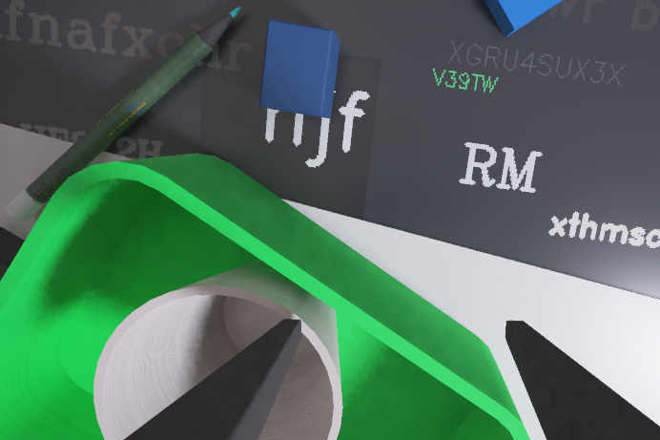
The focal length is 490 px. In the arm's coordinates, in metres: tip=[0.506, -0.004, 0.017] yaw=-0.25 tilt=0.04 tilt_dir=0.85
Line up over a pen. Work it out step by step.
Pen: at (119, 117)
Spot straight below the gripper: (400, 257)
Gap right in the picture ≈ -0.128 m
Gap up in the picture ≈ 0.068 m
Picture right, in the arm's axes = (cos(yaw), sin(yaw)) = (cos(-0.25), sin(-0.25)) = (0.969, -0.247)
Picture up, in the arm's axes = (-sin(yaw), cos(yaw)) = (0.247, 0.969)
Move = gap right × picture right + gap up × picture up = -0.128 × (0.969, -0.247) + 0.068 × (0.247, 0.969) = (-0.107, 0.098) m
New position = tip + move = (0.506, -0.004) + (-0.107, 0.098) = (0.399, 0.094) m
Distance to move = √((-0.107)² + 0.098²) = 0.145 m
Lined up already (within 0.02 m)? 0.145 ≥ 0.02, so no
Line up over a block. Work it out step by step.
Block: at (299, 69)
Spot straight below the gripper: (400, 257)
Gap right in the picture ≈ -0.043 m
Gap up in the picture ≈ 0.087 m
Picture right, in the arm's axes = (cos(yaw), sin(yaw)) = (cos(-0.25), sin(-0.25)) = (0.969, -0.247)
Picture up, in the arm's axes = (-sin(yaw), cos(yaw)) = (0.247, 0.969)
Move = gap right × picture right + gap up × picture up = -0.043 × (0.969, -0.247) + 0.087 × (0.247, 0.969) = (-0.020, 0.095) m
New position = tip + move = (0.506, -0.004) + (-0.020, 0.095) = (0.486, 0.091) m
Distance to move = √((-0.020)² + 0.095²) = 0.097 m
Lined up already (within 0.02 m)? 0.097 ≥ 0.02, so no
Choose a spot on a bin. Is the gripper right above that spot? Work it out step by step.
Bin: at (168, 248)
Spot straight below the gripper: (400, 257)
Gap right in the picture ≈ -0.114 m
Gap up in the picture ≈ 0.005 m
Picture right, in the arm's axes = (cos(yaw), sin(yaw)) = (cos(-0.25), sin(-0.25)) = (0.969, -0.247)
Picture up, in the arm's axes = (-sin(yaw), cos(yaw)) = (0.247, 0.969)
Move = gap right × picture right + gap up × picture up = -0.114 × (0.969, -0.247) + 0.005 × (0.247, 0.969) = (-0.109, 0.033) m
New position = tip + move = (0.506, -0.004) + (-0.109, 0.033) = (0.397, 0.029) m
Distance to move = √((-0.109)² + 0.033²) = 0.114 m
Lined up (within 0.02 m)? 0.114 ≥ 0.02, so no
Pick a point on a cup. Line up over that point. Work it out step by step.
Cup: at (211, 337)
Spot straight below the gripper: (400, 257)
Gap right in the picture ≈ -0.090 m
Gap up in the picture ≈ -0.033 m
Picture right, in the arm's axes = (cos(yaw), sin(yaw)) = (cos(-0.25), sin(-0.25)) = (0.969, -0.247)
Picture up, in the arm's axes = (-sin(yaw), cos(yaw)) = (0.247, 0.969)
Move = gap right × picture right + gap up × picture up = -0.090 × (0.969, -0.247) + (-0.033) × (0.247, 0.969) = (-0.095, -0.010) m
New position = tip + move = (0.506, -0.004) + (-0.095, -0.010) = (0.411, -0.014) m
Distance to move = √((-0.095)² + (-0.010)²) = 0.096 m
Lined up already (within 0.02 m)? 0.096 ≥ 0.02, so no
